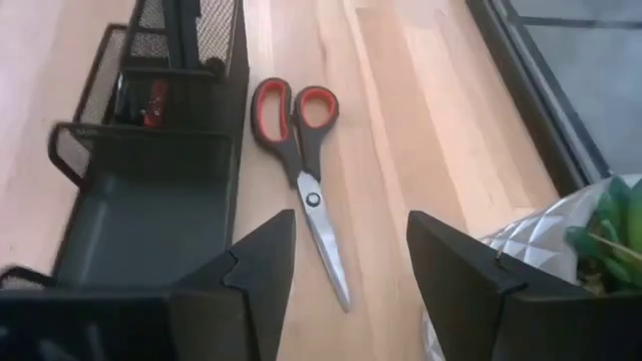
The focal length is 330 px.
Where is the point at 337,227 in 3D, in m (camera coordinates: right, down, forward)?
(0.013, 0.035, 0.239)

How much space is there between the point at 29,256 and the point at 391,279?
233mm

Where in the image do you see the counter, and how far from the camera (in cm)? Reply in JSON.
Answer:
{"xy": [421, 110], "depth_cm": 30.4}

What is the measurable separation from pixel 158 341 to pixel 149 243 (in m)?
0.20

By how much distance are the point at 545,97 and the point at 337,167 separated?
8.85 inches

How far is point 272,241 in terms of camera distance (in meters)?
0.08

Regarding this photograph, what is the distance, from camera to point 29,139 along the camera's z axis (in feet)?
0.76

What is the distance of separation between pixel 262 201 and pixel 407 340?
137 millimetres

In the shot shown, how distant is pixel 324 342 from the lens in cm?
20.4

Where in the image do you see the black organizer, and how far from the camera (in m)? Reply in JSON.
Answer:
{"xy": [150, 191], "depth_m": 0.227}

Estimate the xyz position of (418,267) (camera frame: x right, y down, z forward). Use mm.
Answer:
(29, 25, 94)

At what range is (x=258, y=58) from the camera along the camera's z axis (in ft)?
0.98

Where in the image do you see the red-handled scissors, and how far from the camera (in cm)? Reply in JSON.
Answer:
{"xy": [300, 150], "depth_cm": 26.1}

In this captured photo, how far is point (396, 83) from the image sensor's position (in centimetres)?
31.4

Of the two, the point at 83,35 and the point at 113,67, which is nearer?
the point at 113,67

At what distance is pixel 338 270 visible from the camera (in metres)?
0.22

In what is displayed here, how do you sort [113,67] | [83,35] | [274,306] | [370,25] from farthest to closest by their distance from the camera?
1. [370,25]
2. [83,35]
3. [113,67]
4. [274,306]

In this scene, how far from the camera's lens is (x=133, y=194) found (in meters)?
0.22

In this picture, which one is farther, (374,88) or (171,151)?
(374,88)

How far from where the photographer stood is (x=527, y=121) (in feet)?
1.03
